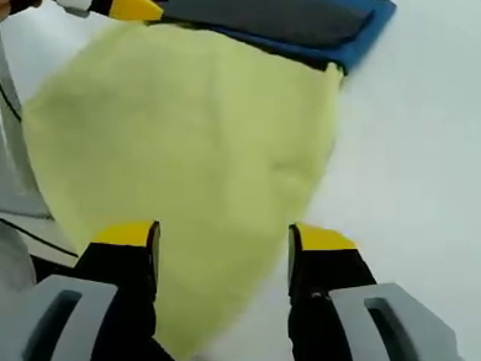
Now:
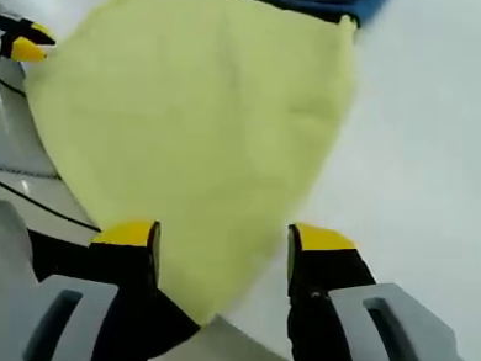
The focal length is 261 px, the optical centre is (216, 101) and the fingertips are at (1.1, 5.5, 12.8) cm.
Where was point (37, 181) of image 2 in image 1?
[32, 220]
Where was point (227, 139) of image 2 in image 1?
[211, 192]
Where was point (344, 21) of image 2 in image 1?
[331, 69]
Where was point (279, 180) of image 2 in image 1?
[260, 232]
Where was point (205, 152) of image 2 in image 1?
[190, 203]
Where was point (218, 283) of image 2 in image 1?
[200, 321]
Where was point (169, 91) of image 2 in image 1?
[157, 141]
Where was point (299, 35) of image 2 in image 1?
[285, 83]
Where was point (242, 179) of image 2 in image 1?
[224, 228]
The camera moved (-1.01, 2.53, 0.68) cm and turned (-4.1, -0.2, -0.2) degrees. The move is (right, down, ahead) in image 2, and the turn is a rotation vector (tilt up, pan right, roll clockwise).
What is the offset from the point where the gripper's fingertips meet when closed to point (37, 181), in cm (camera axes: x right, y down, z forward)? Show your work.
In image 1: (32, 220)
Lens distortion: too large to triangulate
Estimated depth ≈ 16.8 cm
Right of the camera ≈ -14.5 cm
Down from the camera ≈ 6.5 cm
Offset = (right, down, depth) − fingertips = (-14.5, 6.5, 16.8) − (1.1, 5.5, 12.8) = (-15.6, 1.0, 4.0) cm
Between the fingers? no
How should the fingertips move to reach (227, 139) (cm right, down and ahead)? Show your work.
In image 1: (211, 192)
Lens distortion: too large to triangulate
Estimated depth ≈ 16.6 cm
Right of the camera = (x − centre x) × depth / focal length = (227 − 216) × 16.6 / 261 = 0.7 cm
Down from the camera = (y − centre y) × depth / focal length = (139 − 101) × 16.6 / 261 = 2.4 cm
Offset = (right, down, depth) − fingertips = (0.7, 2.4, 16.6) − (1.1, 5.5, 12.8) = (-0.4, -3.1, 3.8) cm
Between the fingers? no
